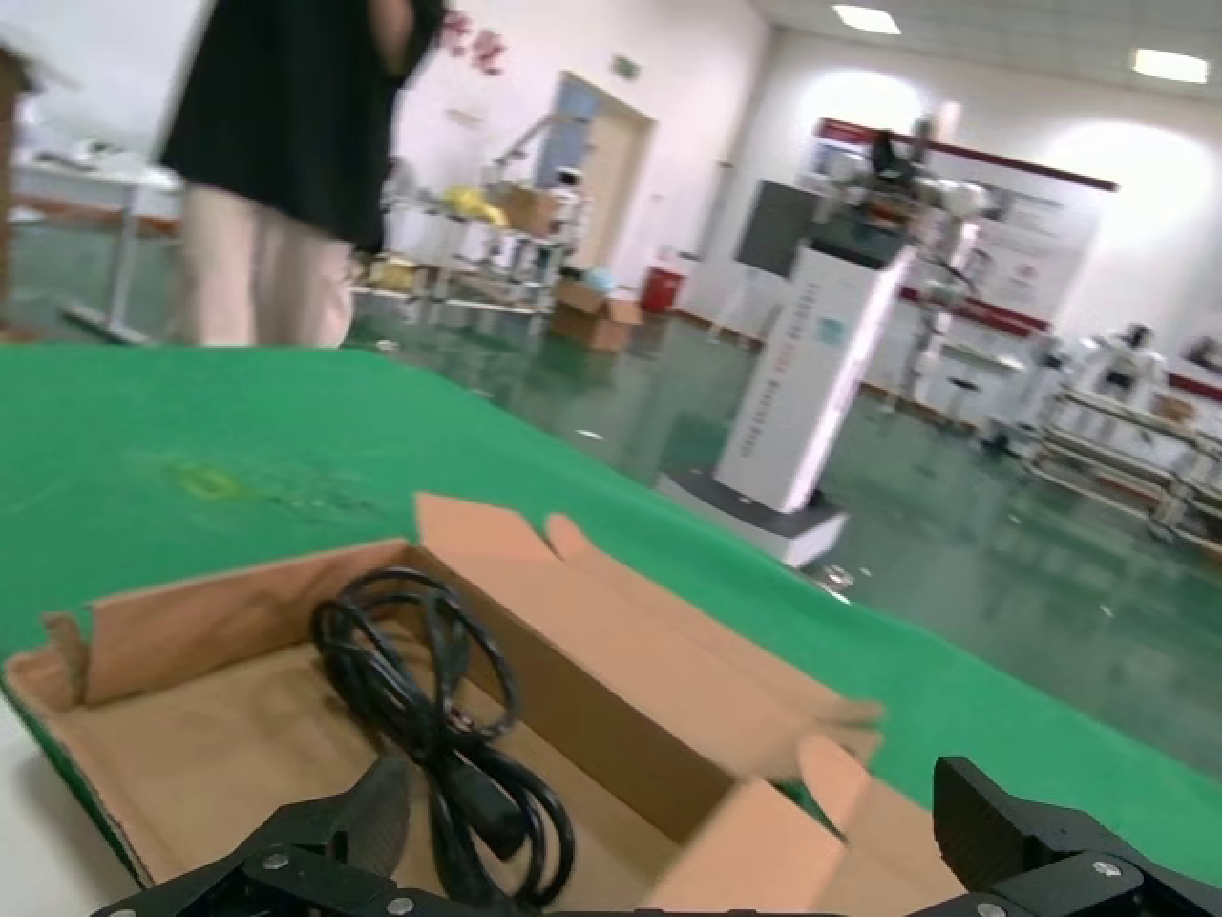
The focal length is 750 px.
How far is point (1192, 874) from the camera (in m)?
0.474
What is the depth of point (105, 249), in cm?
408.4
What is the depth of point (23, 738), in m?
0.311
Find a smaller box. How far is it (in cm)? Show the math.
Pixel: (596, 319)
Endpoints: (556, 305), (631, 332)
Size in the image = sqrt((631 - 556)**2 + (332 - 305)**2) = 80 px
Actual size ~ 61.7 cm
Distance from the camera = focal length * actual size / size in the image = 750 * 61.7 / 80 = 578.4 cm
